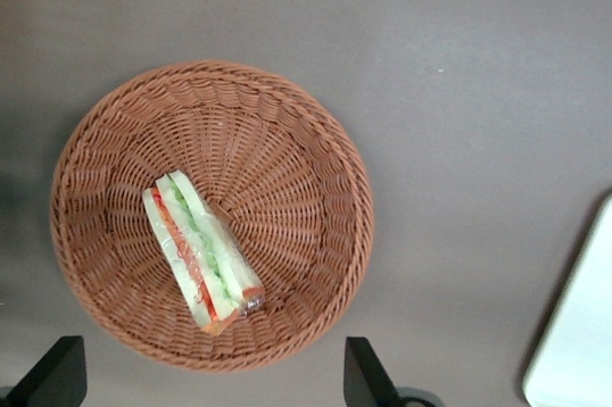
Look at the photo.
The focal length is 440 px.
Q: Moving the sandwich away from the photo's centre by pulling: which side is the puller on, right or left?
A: Left.
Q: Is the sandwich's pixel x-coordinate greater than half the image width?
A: No.
